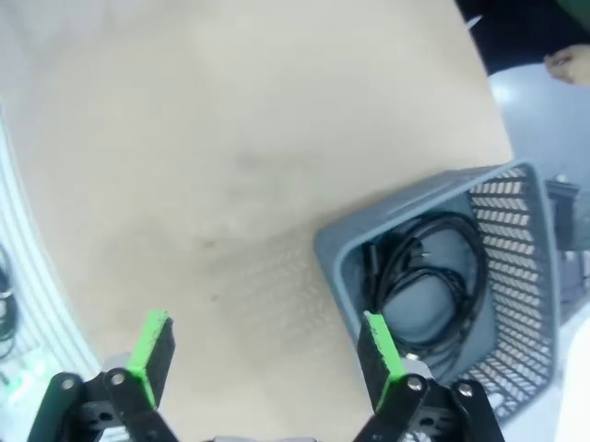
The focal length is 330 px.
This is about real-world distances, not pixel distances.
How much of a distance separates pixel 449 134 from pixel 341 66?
0.500ft

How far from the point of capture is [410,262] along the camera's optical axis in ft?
1.110

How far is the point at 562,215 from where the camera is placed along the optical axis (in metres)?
1.051

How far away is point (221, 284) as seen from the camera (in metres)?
0.350

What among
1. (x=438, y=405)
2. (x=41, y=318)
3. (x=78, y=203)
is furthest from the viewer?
(x=41, y=318)

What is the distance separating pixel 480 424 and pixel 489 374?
414mm

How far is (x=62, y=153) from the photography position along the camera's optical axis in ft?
1.001

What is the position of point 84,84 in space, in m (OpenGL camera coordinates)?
(-0.236, 0.161, -0.298)

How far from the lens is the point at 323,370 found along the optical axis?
0.382 m

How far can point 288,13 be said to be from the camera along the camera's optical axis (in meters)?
0.319

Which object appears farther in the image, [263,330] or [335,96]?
[263,330]

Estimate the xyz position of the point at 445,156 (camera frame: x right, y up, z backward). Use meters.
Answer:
(0.180, 0.086, -0.367)

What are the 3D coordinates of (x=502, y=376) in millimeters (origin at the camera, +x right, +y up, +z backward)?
(285, -203, -365)

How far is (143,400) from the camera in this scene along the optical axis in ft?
0.247

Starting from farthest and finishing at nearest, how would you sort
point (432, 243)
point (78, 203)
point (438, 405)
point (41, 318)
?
point (41, 318)
point (432, 243)
point (78, 203)
point (438, 405)

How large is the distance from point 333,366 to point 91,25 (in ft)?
1.651

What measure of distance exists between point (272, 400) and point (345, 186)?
0.892ft

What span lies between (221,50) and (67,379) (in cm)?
33.6

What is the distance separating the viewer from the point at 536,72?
51.49 inches

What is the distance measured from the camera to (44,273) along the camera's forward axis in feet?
1.458

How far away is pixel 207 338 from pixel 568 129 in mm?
2041

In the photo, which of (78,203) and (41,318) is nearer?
(78,203)

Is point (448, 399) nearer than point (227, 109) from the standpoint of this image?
Yes
